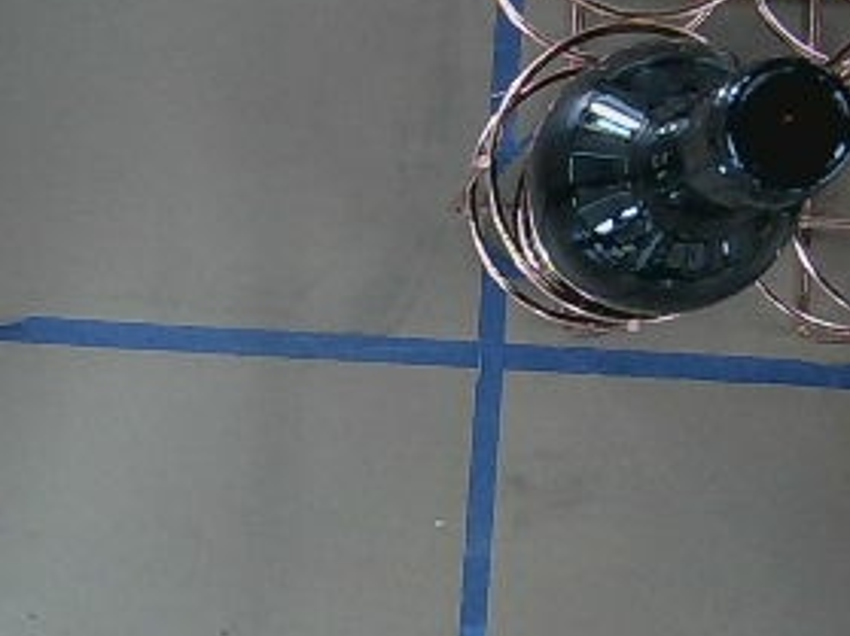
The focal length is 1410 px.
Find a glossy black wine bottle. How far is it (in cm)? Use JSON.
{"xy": [665, 223], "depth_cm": 34.4}
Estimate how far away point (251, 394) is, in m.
0.526
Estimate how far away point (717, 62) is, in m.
0.355
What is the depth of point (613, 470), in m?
0.526
